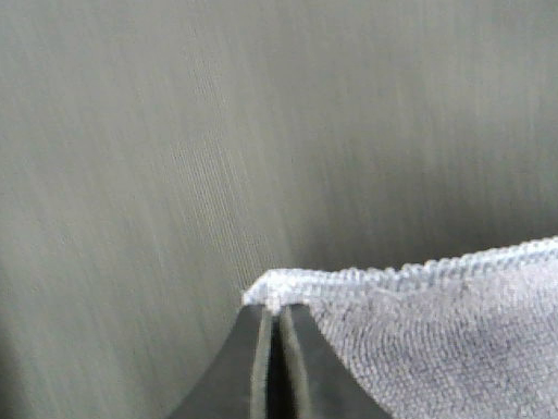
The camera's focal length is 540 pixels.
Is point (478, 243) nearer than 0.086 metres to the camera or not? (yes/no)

No

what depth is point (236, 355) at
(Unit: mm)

93 millimetres

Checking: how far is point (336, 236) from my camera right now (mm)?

206 millimetres

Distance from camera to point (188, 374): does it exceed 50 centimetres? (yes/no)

No

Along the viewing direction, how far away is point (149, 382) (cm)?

20.1 centimetres

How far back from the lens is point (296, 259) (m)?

0.205 metres

